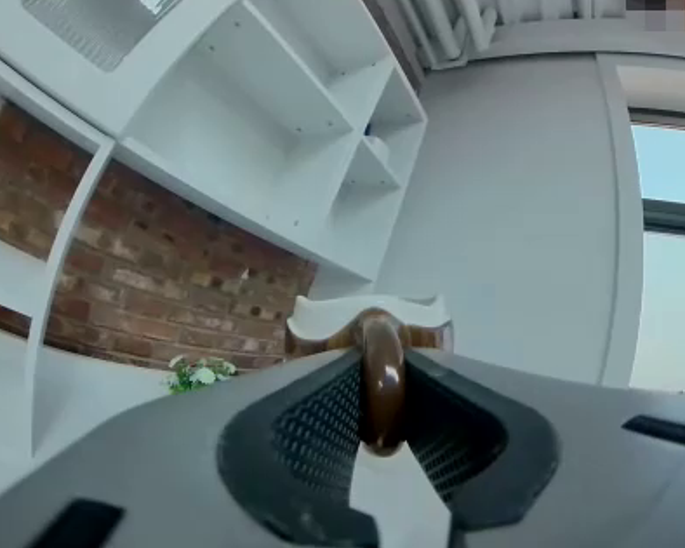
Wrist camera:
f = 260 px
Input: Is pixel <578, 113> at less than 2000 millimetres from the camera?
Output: Yes.
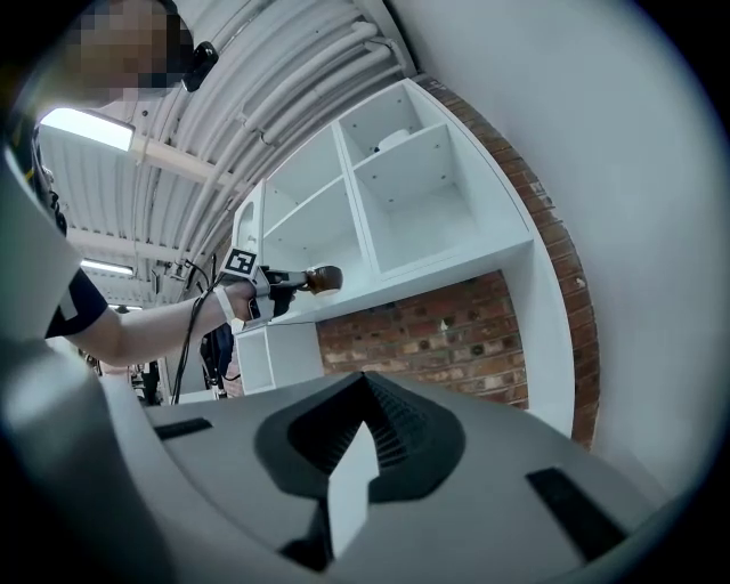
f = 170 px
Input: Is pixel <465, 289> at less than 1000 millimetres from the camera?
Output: Yes.
